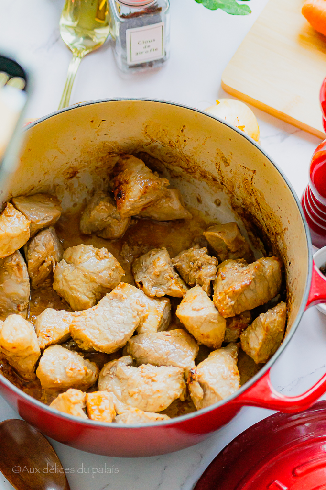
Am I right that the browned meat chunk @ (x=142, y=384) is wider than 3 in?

no

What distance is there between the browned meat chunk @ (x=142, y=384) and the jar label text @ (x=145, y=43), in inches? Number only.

13.2

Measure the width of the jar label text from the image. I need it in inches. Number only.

1.6

